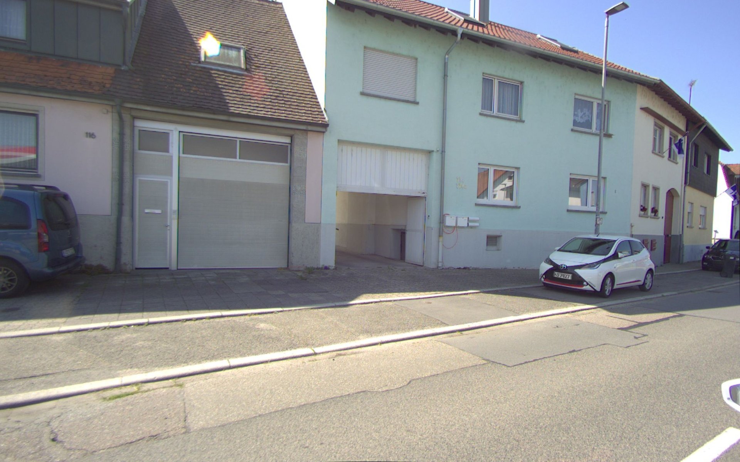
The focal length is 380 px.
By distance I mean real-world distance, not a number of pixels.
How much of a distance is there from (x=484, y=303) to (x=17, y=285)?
8417mm

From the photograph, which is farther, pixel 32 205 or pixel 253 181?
pixel 253 181

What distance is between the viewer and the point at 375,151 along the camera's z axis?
37.7 ft

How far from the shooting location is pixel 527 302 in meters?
7.87

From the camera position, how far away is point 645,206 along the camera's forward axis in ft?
56.8

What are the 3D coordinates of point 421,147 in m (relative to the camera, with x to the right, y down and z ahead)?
(1.55, -2.63, 12.08)

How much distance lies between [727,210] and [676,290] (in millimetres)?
31719

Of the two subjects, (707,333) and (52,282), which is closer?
(707,333)

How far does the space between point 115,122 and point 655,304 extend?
12774 millimetres

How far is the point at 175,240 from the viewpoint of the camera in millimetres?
9628

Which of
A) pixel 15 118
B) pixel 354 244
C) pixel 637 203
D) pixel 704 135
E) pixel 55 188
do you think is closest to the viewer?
pixel 55 188

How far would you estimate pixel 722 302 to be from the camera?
8863 mm

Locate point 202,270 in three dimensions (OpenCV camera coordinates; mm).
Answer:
(-4000, 835, 8902)

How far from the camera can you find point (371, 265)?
11.0 m

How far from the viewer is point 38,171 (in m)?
8.23

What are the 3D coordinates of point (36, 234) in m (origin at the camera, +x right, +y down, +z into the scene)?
(-5.75, 0.01, 6.48)

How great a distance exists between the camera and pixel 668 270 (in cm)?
1489

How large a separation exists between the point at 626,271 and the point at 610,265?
3.24 ft

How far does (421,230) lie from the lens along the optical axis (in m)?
12.3

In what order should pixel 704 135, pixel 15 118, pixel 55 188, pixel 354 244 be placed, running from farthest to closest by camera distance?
pixel 704 135 > pixel 354 244 > pixel 15 118 > pixel 55 188

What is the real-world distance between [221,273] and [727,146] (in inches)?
1316

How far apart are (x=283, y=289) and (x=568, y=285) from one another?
685cm

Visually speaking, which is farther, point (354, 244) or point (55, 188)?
point (354, 244)
